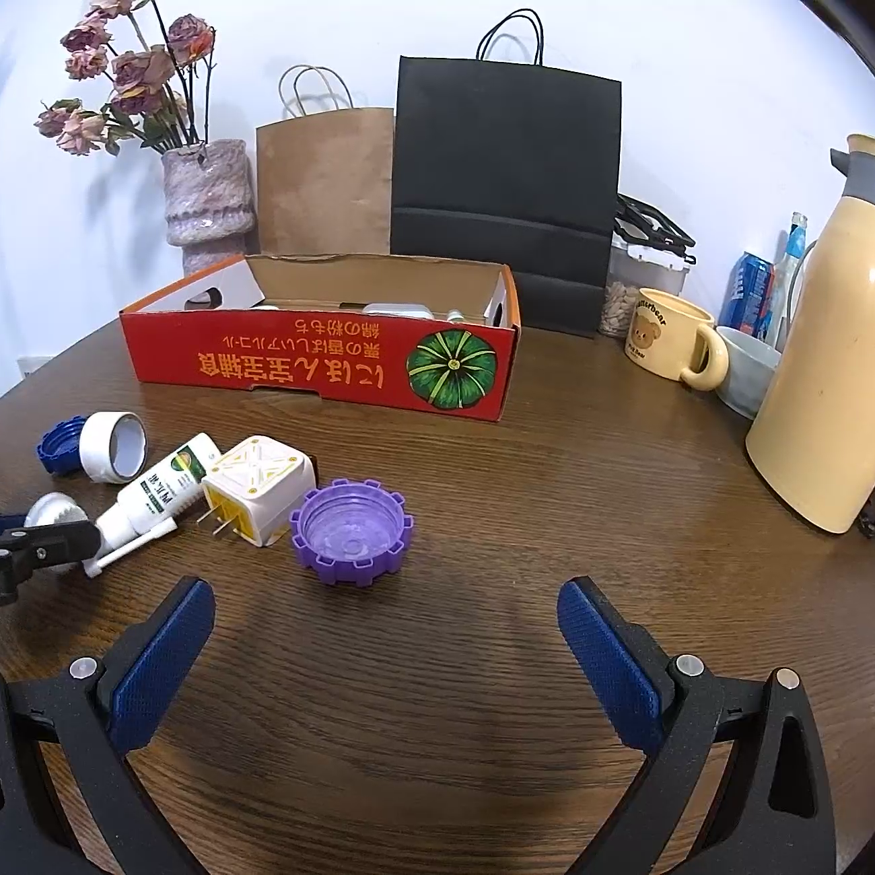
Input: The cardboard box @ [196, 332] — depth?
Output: 0.283 metres
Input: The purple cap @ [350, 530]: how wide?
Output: 0.051 metres
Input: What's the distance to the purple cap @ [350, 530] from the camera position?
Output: 0.178 metres
